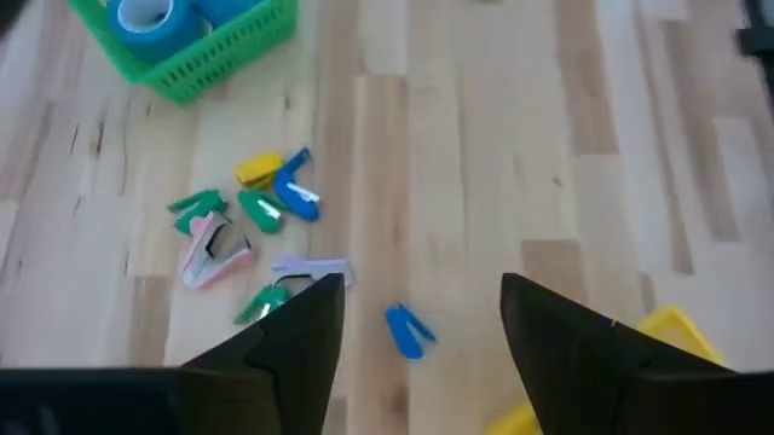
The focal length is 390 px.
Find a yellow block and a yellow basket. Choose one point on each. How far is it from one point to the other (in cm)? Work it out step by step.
Yellow block: at (254, 170), depth ≈ 29.4 cm
Yellow basket: at (668, 325), depth ≈ 24.3 cm
Gap in the image plane ≈ 29.5 cm
Depth gap = 29.4 - 24.3 = 5.1 cm
Total distance = √(gap in the image plane² + depth gap²) = √(29.5² + 5.1²) = 29.9 cm
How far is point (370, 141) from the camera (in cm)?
32.4
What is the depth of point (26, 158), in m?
0.31
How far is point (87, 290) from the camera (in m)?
0.29
